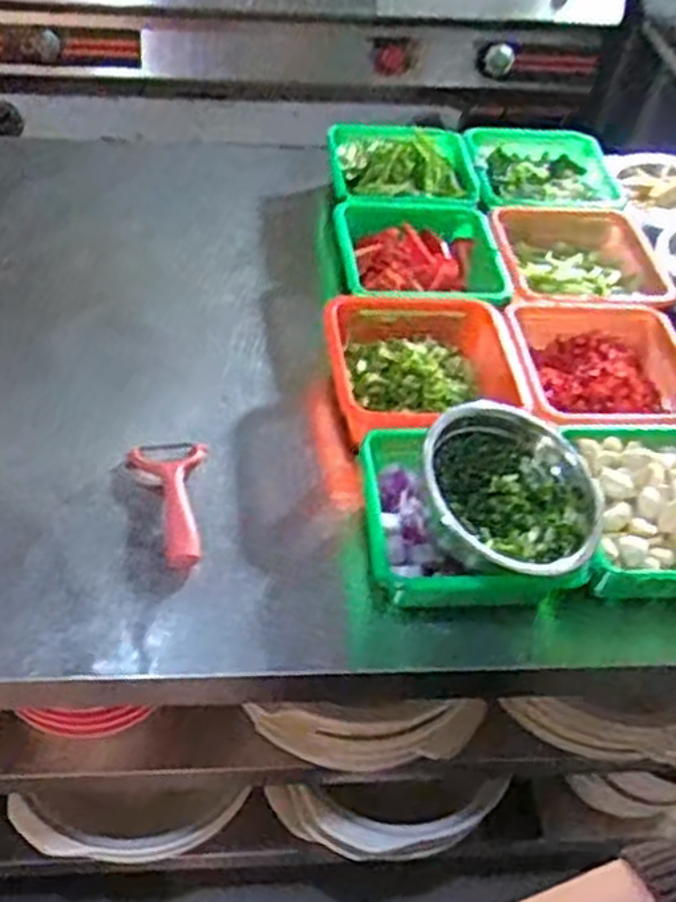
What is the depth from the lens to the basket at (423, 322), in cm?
88.6
